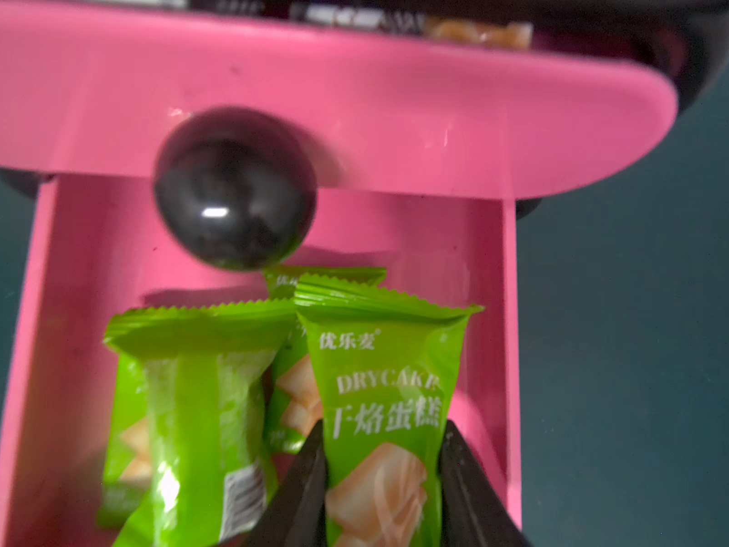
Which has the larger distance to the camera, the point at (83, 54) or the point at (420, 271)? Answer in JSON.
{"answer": "point at (420, 271)"}

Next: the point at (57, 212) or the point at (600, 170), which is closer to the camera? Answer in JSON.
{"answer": "point at (600, 170)"}

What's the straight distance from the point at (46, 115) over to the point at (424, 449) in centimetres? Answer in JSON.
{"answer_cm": 11.3}

